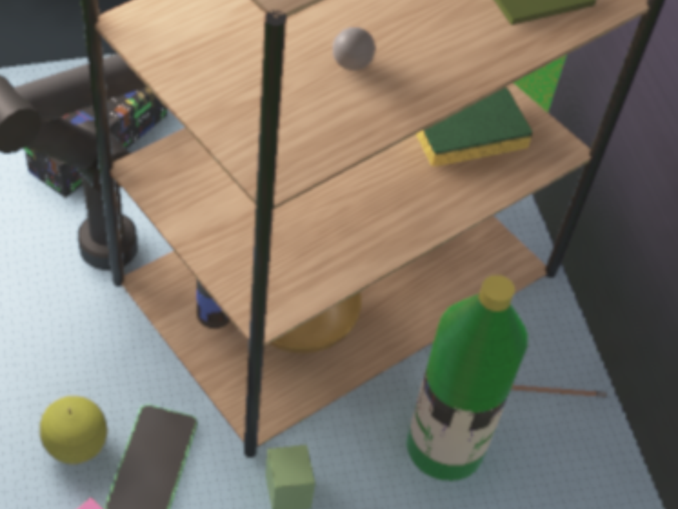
Say how far the bottle at (468, 382) is from the point at (422, 406). (in meters) Just about 0.11 m.
Give the depth of the point at (422, 406) relative to the camera. (in meters) That's 1.30 m.
Estimate depth: the sponge at (478, 131). (in meters) 1.37 m or so.
Estimate how far from the lens the bottle at (468, 382) is. (in meters) I'd estimate 1.21 m.
